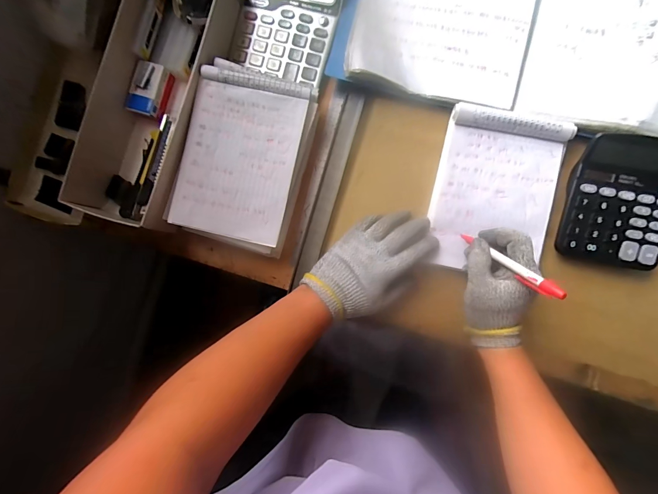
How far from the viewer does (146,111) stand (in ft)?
1.501

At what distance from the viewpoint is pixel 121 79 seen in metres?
0.445

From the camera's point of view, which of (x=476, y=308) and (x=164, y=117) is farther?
(x=164, y=117)

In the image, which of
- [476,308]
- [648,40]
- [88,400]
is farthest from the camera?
[88,400]

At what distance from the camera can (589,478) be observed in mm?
288

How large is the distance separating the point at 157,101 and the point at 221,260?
245 millimetres

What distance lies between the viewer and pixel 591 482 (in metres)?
0.287

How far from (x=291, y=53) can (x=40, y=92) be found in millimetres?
371

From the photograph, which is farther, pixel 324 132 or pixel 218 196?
pixel 324 132

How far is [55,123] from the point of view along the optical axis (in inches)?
19.45

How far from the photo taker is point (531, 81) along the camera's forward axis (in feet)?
1.355

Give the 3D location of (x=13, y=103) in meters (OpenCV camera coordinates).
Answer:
(-0.436, -0.198, 0.453)

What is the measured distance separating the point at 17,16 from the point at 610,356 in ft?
2.879

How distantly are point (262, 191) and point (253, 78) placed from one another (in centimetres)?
14.0

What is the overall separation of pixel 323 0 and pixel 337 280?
37.9 cm

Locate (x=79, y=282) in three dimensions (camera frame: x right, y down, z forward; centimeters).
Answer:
(-55.0, 8.0, 72.4)

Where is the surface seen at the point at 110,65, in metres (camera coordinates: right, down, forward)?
(-0.283, -0.235, 0.425)

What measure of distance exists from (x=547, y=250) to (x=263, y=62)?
449mm

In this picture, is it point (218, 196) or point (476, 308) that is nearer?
point (476, 308)

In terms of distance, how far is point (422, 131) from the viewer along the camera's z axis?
1.431 ft

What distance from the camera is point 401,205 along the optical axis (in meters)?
0.431

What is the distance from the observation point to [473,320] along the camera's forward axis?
0.364 meters

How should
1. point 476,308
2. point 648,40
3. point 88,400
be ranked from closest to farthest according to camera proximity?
point 476,308 → point 648,40 → point 88,400
